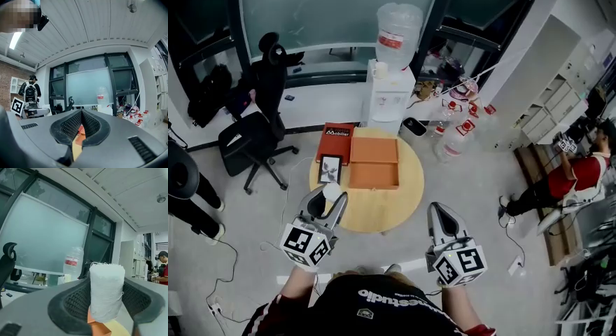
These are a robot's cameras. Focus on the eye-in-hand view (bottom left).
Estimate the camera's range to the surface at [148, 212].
1.56 meters from the camera.
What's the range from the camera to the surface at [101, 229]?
It's roughly 2.06 meters from the lens.
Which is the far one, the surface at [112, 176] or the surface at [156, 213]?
Looks like the surface at [156, 213].
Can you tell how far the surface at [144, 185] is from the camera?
It's 0.90 meters away.
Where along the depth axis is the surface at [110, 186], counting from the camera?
Estimated at 1.29 meters.
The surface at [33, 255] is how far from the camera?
Somewhere near 1.25 meters.
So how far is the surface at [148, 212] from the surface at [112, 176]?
I'd say 1.59 meters.
